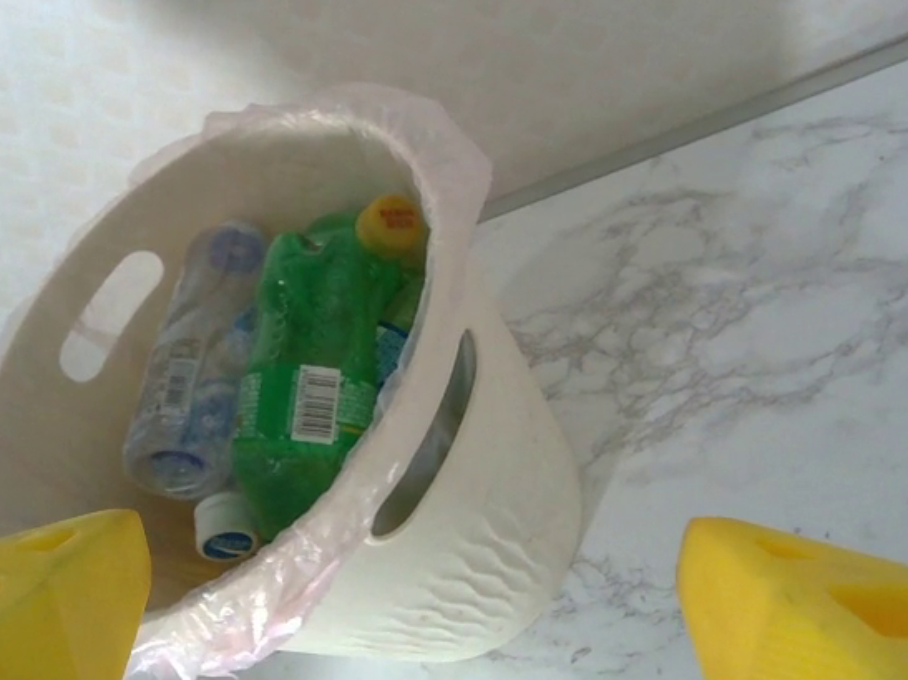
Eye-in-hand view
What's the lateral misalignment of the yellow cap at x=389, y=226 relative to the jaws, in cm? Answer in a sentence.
The lateral offset of the yellow cap at x=389, y=226 from the gripper fingertips is 1.3 cm left.
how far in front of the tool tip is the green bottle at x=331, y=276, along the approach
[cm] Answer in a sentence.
The forward offset of the green bottle at x=331, y=276 from the gripper's fingertips along the gripper's axis is 20.4 cm.
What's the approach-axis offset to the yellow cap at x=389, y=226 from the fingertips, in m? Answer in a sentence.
The fingertips would draw even with the yellow cap at x=389, y=226 after a forward move of 0.238 m.
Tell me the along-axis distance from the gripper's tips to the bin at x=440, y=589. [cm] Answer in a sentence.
Measured along the approach axis, the fingertips are short of the bin at x=440, y=589 by 15.6 cm.
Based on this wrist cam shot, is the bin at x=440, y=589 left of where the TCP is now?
Nope.
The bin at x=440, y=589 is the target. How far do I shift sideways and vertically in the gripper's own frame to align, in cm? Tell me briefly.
Shift 1.3 cm right and 18.6 cm down.
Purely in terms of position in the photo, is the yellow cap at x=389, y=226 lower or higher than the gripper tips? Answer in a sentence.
The yellow cap at x=389, y=226 is higher in the photo.
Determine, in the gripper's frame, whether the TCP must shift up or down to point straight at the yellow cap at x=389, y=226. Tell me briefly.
It's down.
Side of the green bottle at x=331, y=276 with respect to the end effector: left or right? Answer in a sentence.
Relative to the gripper, the green bottle at x=331, y=276 is on the left.
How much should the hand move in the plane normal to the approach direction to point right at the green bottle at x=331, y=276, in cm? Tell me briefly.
Go 3.8 cm left and 4.3 cm down.
